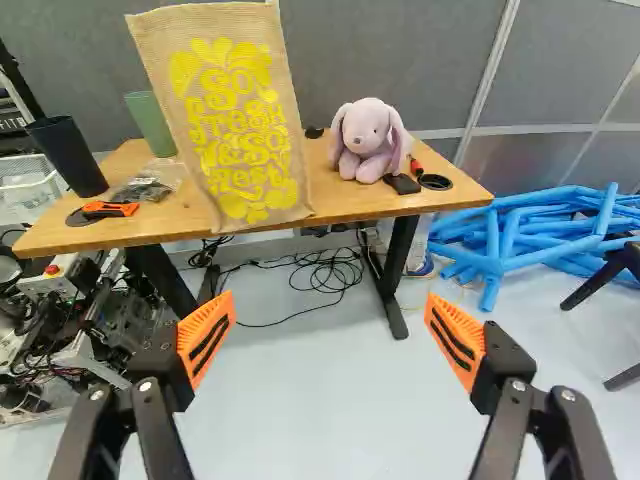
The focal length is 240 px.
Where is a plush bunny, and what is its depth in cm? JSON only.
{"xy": [368, 141], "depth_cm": 56.0}
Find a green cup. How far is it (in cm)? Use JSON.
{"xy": [152, 122], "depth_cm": 68.0}
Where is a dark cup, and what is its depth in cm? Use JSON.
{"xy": [68, 158], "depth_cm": 51.0}
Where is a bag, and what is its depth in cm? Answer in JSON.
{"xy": [240, 120], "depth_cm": 38.3}
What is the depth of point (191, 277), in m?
1.281
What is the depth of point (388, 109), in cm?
55.4
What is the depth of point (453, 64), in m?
1.067
